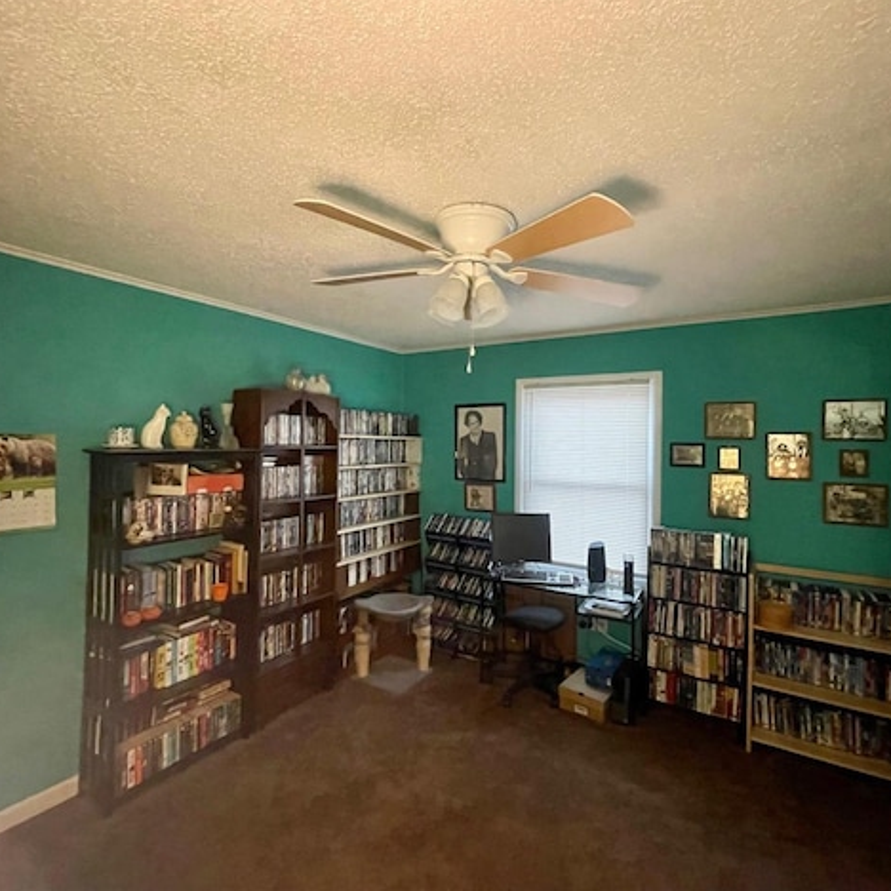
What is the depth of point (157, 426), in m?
2.52
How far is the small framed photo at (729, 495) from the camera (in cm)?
314.5
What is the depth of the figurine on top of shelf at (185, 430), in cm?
261.6
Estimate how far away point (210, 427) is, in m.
2.79
